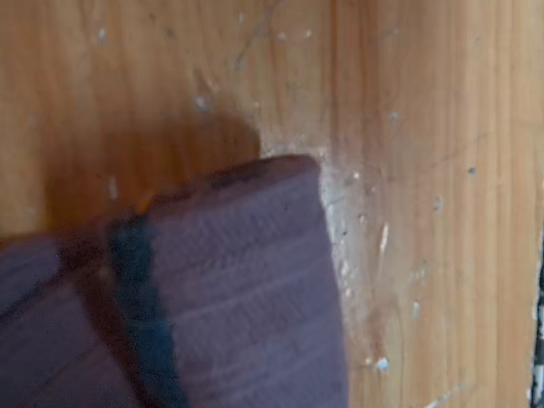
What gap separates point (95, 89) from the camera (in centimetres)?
7.7

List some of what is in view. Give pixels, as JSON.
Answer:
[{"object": "purple sock", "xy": [233, 320]}]

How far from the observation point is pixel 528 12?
0.355ft

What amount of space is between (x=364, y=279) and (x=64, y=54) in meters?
0.079

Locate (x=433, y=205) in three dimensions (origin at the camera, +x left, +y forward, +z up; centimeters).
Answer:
(-4.1, 11.1, 0.0)

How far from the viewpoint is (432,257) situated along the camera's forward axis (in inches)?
4.52

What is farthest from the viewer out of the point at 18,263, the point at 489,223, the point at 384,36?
the point at 489,223

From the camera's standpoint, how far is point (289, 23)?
87 mm

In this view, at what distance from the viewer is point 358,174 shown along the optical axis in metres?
0.101

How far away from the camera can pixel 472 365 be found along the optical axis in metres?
0.130

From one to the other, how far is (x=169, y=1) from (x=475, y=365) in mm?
123

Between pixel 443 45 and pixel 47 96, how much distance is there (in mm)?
84

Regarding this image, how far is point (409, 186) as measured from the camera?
0.107 metres

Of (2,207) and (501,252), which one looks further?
(501,252)

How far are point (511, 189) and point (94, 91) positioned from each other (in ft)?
0.351

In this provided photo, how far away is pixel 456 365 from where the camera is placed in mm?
128

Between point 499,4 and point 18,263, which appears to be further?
point 499,4

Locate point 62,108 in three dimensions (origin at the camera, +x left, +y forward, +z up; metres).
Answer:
(0.036, 0.076, 0.016)
